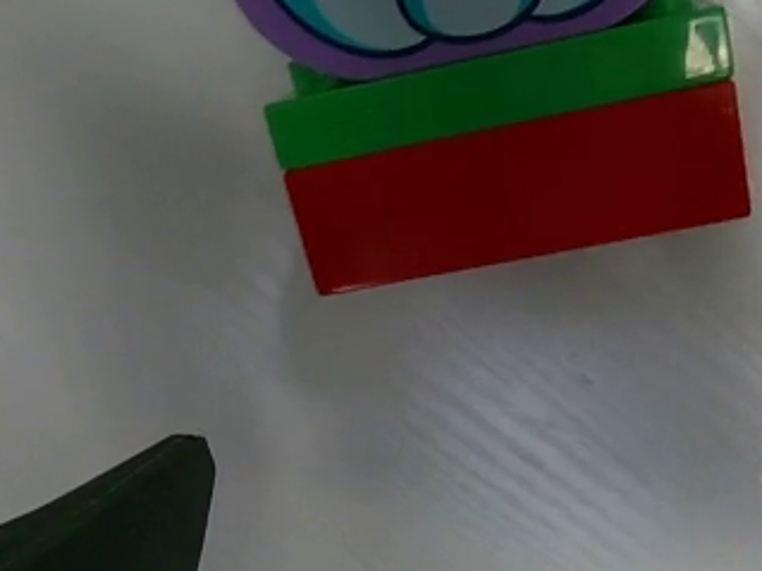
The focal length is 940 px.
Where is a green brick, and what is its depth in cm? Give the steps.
Position in the image: (672, 44)
Edges: (270, 127), (727, 21)
Size in pixels = sqrt((727 - 270)**2 + (127 - 21)**2) = 469 px
Real size ~ 6.2 cm
Depth = focal length * real size / size in pixels = 940 * 6.2 / 469 = 12.4 cm
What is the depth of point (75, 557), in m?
0.102
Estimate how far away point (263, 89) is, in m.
0.156
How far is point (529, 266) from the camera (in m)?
0.165
